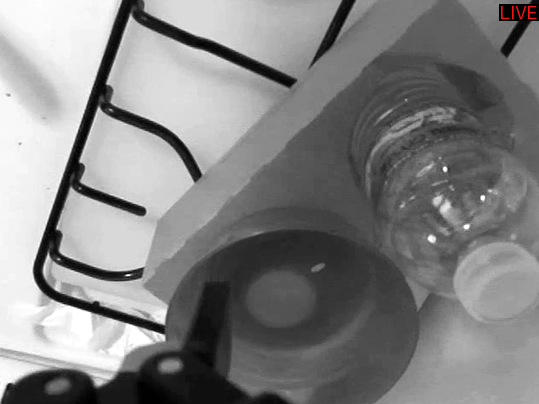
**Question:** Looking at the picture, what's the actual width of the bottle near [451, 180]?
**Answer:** 65 millimetres

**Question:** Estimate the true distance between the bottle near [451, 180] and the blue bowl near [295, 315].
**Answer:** 134 millimetres

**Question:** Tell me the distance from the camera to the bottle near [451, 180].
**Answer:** 244 millimetres

